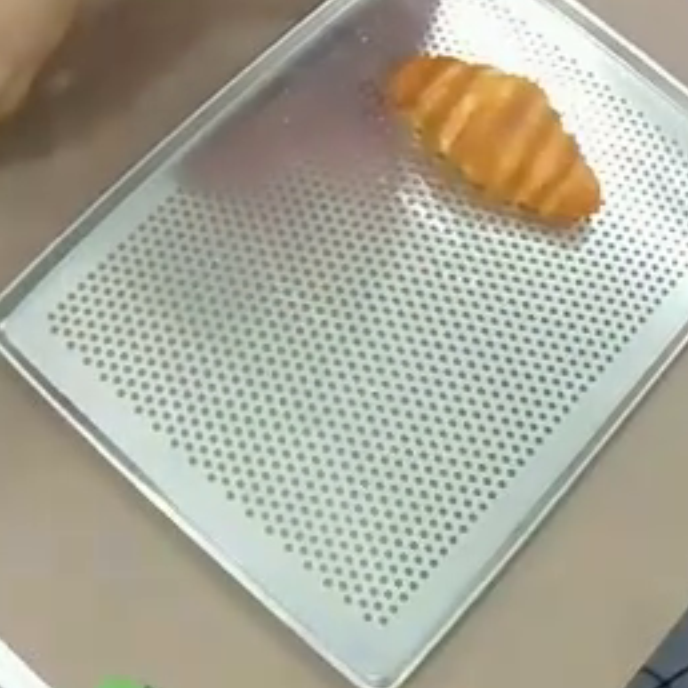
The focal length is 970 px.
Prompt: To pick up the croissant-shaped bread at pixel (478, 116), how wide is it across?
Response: 66 millimetres

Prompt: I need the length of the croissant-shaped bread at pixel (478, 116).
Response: 140 millimetres

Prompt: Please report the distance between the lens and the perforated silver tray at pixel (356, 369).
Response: 529 millimetres

